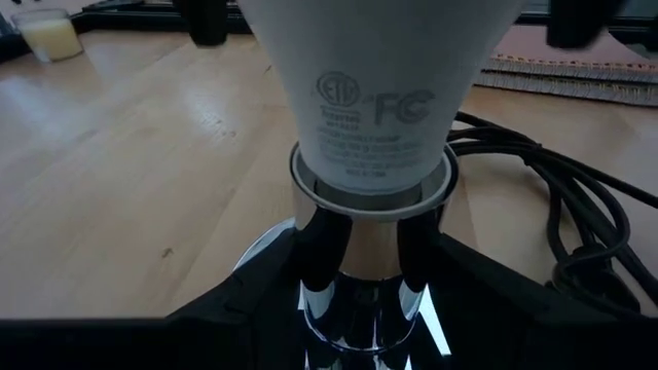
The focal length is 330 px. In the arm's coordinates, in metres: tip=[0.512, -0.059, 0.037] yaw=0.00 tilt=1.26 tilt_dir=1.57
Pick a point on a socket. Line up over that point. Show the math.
Socket: at (367, 298)
Where the gripper would land: (354, 310)
Gap right in the picture ≈ 0.000 m
Gap up in the picture ≈ -0.021 m (measured in the arm's xy plane; from this camera angle, the point appears above the landing spot)
Picture right, in the arm's axes = (cos(yaw), sin(yaw)) = (cos(0.00), sin(0.00)) = (1.000, 0.000)
Picture up, in the arm's axes = (-sin(yaw), cos(yaw)) = (0.000, 1.000)
Move = gap right * picture right + gap up * picture up = 0.000 * (1.000, 0.000) + (-0.021) * (0.000, 1.000) = (0.000, -0.021) m
Goal = tip + move = (0.512, -0.059) + (0.000, -0.021) = (0.512, -0.080) m
Length of the move = sqrt(0.000^2 + (-0.021)^2) = 0.021 m
Lined up before moving (within 0.02 m)? 0.021 >= 0.02, so no
